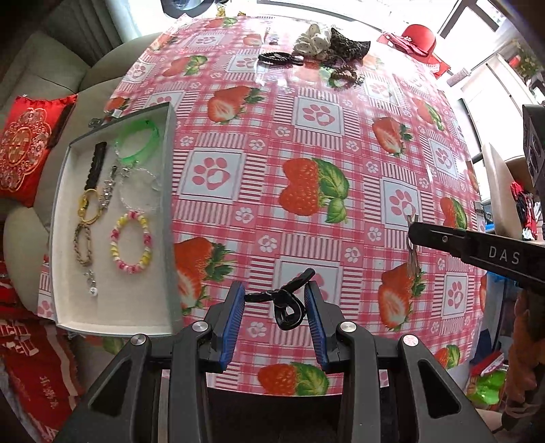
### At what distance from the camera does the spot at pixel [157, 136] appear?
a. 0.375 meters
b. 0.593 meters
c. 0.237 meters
c. 0.237 meters

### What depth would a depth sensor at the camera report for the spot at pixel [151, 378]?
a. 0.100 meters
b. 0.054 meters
b. 0.054 meters

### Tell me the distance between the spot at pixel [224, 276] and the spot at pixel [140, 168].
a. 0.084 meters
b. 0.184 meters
b. 0.184 meters

